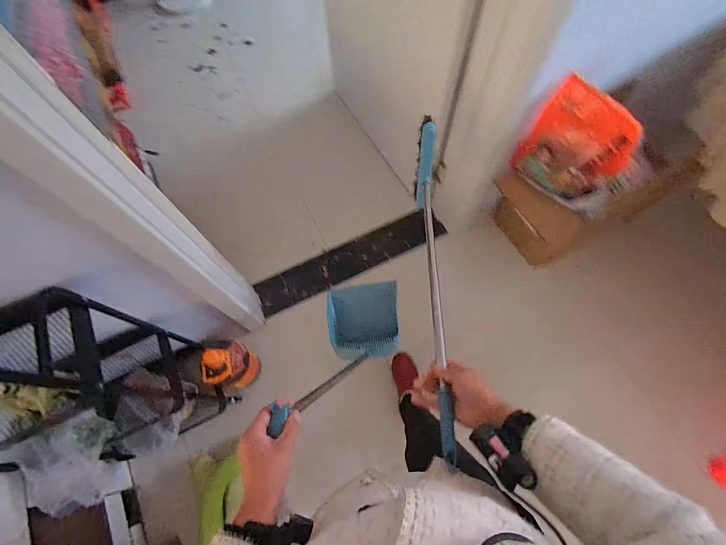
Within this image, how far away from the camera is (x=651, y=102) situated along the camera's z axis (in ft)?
4.28

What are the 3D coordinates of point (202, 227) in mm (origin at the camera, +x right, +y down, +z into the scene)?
(-712, -199, 1586)

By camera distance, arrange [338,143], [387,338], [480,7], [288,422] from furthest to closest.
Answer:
[338,143] > [387,338] > [480,7] > [288,422]

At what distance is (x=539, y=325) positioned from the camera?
1538 mm

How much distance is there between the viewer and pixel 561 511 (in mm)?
402

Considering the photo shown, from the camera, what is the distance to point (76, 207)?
0.64 m

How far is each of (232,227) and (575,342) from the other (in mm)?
1542

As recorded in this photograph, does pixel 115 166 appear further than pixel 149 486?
No

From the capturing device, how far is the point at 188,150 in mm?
1792

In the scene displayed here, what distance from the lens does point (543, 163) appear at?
1124 mm

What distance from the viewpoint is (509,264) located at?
1.53m

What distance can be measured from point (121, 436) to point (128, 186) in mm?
846

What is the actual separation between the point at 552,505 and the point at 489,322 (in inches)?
49.65

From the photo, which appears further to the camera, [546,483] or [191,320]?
[191,320]

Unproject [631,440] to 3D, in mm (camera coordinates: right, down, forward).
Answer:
(1049, 658, 1395)

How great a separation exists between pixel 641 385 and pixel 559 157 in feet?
3.12

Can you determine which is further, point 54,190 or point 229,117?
point 229,117

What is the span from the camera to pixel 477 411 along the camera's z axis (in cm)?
50.8

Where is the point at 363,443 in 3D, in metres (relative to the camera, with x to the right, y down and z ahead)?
(0.003, 0.604, 1.264)

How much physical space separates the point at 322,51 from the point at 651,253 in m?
1.81

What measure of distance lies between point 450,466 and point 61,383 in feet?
2.38

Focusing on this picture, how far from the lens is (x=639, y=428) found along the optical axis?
4.514ft

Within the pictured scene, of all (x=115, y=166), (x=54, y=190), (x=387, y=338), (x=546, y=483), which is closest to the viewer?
(x=546, y=483)
